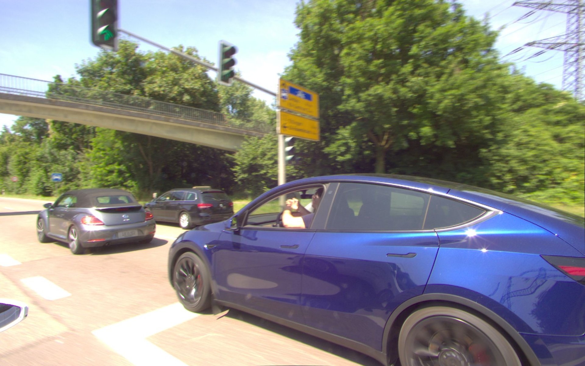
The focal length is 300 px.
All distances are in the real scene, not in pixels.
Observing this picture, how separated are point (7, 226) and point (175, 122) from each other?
1121 cm

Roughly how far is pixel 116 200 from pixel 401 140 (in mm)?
14193

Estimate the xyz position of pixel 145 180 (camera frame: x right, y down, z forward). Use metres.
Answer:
(-13.49, -0.71, 27.46)

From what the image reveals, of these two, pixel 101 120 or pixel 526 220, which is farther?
pixel 101 120

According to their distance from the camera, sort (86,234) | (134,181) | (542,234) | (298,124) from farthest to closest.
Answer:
(134,181) → (298,124) → (86,234) → (542,234)

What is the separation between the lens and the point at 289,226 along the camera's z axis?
357 cm

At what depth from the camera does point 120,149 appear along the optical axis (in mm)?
28677

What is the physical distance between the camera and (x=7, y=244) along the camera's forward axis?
8.06 meters

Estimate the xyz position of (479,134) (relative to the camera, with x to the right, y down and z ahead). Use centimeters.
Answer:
(938, -264, 1506)

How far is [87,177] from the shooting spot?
3299 centimetres

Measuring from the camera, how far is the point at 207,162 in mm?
36984

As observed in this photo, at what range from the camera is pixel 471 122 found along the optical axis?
573 inches

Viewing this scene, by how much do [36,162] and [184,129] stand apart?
95.4 ft

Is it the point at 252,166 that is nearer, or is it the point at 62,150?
the point at 252,166

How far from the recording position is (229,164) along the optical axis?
136ft

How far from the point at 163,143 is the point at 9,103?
11.2m

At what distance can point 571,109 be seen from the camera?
16724 mm

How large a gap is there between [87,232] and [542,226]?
769cm

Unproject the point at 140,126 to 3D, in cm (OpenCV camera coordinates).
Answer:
(-1037, -409, 2037)

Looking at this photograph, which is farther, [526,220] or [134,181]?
[134,181]

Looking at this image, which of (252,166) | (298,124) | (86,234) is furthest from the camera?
(252,166)

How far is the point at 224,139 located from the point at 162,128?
4603 mm

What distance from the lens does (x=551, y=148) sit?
1576 cm
